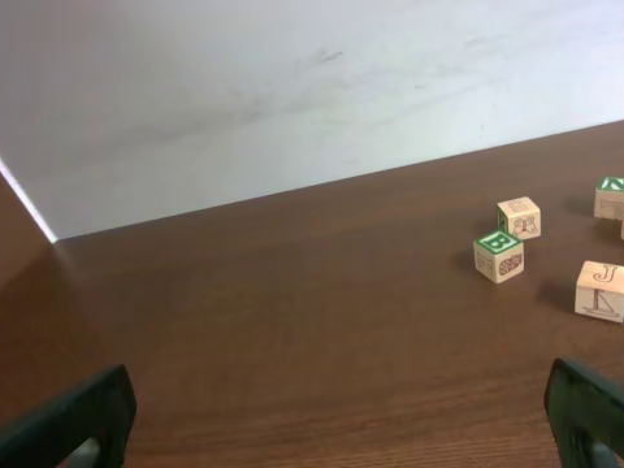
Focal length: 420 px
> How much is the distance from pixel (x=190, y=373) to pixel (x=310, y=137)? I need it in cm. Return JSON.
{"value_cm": 36.5}
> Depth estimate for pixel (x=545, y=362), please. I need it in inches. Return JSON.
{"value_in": 10.8}
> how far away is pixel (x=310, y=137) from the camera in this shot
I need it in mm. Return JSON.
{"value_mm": 604}
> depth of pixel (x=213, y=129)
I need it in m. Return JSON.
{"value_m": 0.611}
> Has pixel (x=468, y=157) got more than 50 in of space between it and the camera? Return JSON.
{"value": false}
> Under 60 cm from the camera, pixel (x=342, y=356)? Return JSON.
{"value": true}
